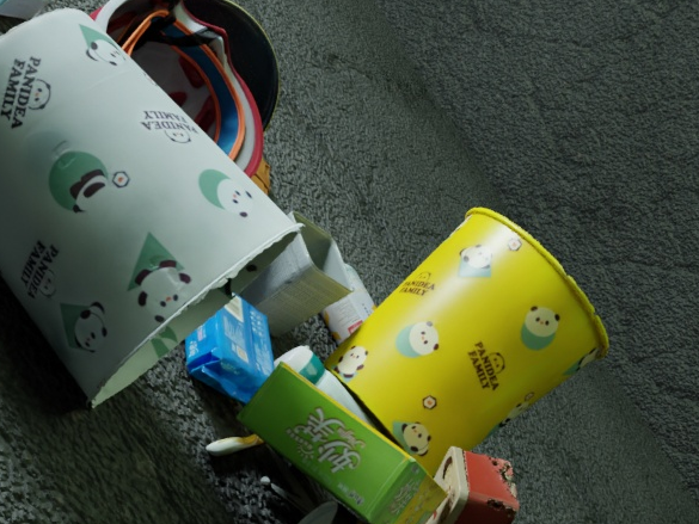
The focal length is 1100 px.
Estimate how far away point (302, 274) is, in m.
1.213
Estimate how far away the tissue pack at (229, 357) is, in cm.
111.6
